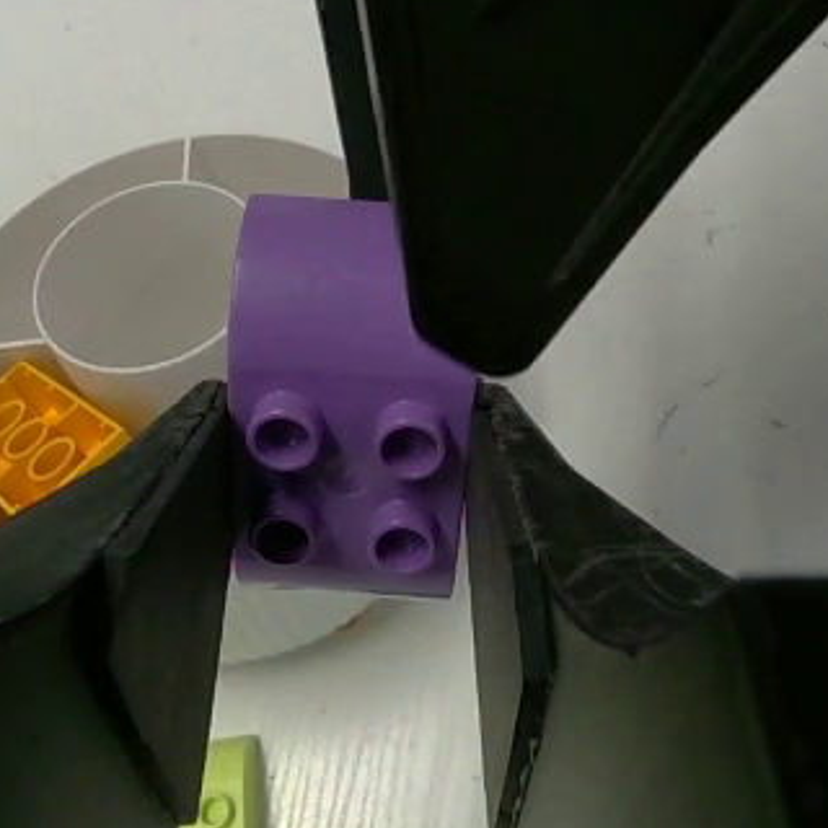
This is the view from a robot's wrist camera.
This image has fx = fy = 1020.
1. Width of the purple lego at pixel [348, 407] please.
3.2 cm, roughly.
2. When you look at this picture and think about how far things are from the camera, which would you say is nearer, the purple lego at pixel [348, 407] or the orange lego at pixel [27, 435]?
The purple lego, it seems.
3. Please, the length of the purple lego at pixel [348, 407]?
5.5 cm or so.
